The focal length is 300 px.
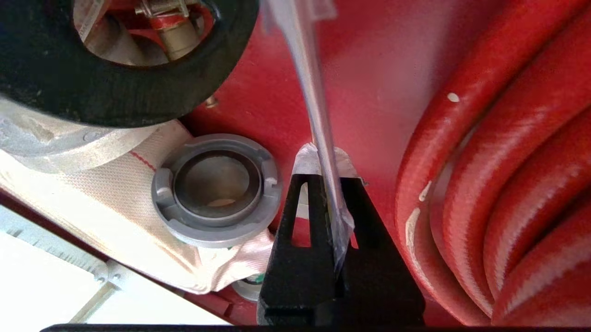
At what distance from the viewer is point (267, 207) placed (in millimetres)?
248

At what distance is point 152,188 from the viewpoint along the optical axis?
0.24 metres

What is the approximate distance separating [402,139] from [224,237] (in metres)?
0.15

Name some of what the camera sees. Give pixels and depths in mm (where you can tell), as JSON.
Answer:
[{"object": "fire hydrant cabinet", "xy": [392, 60], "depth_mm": 176}, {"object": "black handwheel", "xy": [116, 87]}, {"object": "sleeved inspection card", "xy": [314, 106]}]

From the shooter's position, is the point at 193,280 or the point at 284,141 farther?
the point at 193,280

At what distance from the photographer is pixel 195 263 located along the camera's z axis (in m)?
0.30

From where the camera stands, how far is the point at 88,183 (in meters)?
0.22

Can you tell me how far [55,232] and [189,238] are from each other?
0.24 m

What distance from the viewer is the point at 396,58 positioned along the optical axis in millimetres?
175

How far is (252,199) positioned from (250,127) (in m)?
0.07

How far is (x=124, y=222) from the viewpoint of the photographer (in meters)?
0.24

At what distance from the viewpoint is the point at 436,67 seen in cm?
16.8

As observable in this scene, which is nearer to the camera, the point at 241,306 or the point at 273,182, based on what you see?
the point at 273,182

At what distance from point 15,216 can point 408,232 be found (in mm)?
375

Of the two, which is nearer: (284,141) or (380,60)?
(380,60)

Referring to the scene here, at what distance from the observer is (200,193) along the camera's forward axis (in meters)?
0.26

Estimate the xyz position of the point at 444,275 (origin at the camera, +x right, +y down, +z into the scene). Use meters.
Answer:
(0.097, 0.072, 0.199)

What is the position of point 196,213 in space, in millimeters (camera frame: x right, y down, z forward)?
(-81, 36, 240)
